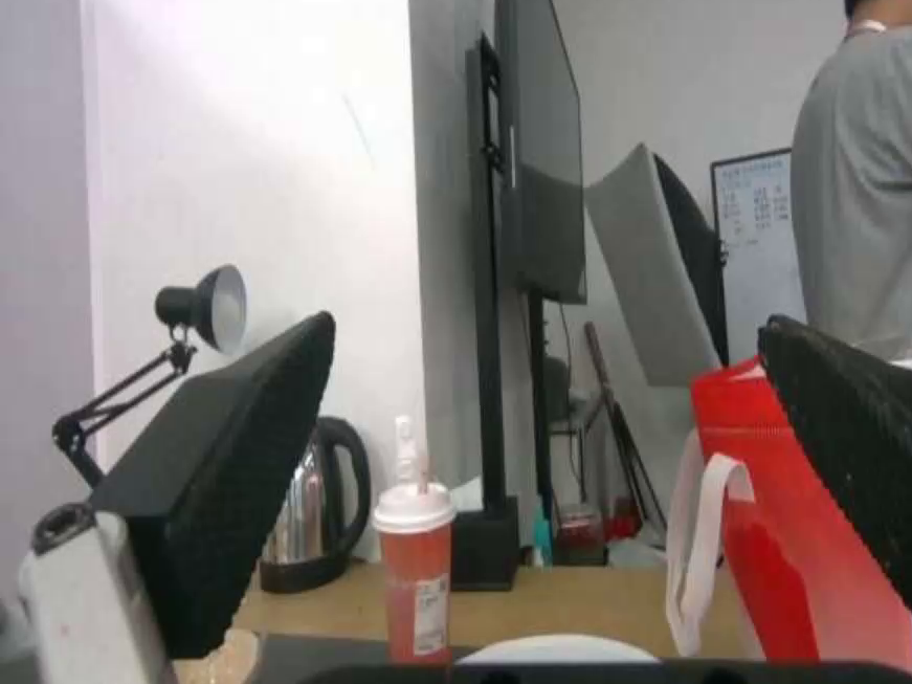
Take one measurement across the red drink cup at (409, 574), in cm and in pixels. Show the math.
True size ≈ 6.6 cm
Endpoints: (385, 574), (449, 574)
Size in pixels = 449 − 385 = 64 px
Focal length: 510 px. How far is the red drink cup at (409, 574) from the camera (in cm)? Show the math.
Depth = focal length × true size ÷ size in pixels = 510 × 6.6 ÷ 64 = 52.6 cm
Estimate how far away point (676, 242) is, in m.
1.723
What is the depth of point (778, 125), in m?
2.769
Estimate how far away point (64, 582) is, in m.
0.061
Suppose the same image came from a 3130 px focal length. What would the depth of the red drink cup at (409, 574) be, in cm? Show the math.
Depth = focal length × true size ÷ size in pixels = 3130 × 6.6 ÷ 64 = 322.8 cm
